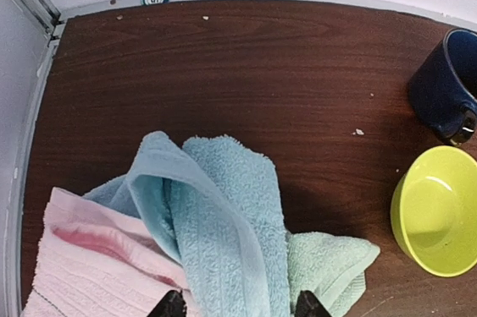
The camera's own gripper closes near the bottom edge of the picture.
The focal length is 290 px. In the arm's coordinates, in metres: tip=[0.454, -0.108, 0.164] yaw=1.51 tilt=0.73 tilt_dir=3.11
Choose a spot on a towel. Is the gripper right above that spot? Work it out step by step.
Towel: pixel (103, 272)
Going straight down, the gripper lands at: (241, 284)
Offset right in the picture ≈ -0.096 m
Offset up in the picture ≈ -0.002 m
Picture right, in the arm's axes = (cos(yaw), sin(yaw)) = (cos(1.51), sin(1.51)) = (0.061, 0.998)
Picture up, in the arm's axes = (-sin(yaw), cos(yaw)) = (-0.998, 0.061)
Move = offset right × picture right + offset up × picture up = -0.096 × (0.061, 0.998) + (-0.002) × (-0.998, 0.061) = (-0.004, -0.096) m
Goal = tip + move = (0.454, -0.108) + (-0.004, -0.096) = (0.450, -0.204) m
Length of the move = √((-0.004)² + (-0.096)²) = 0.096 m
Lined up (within 0.02 m)? 0.096 ≥ 0.02, so no
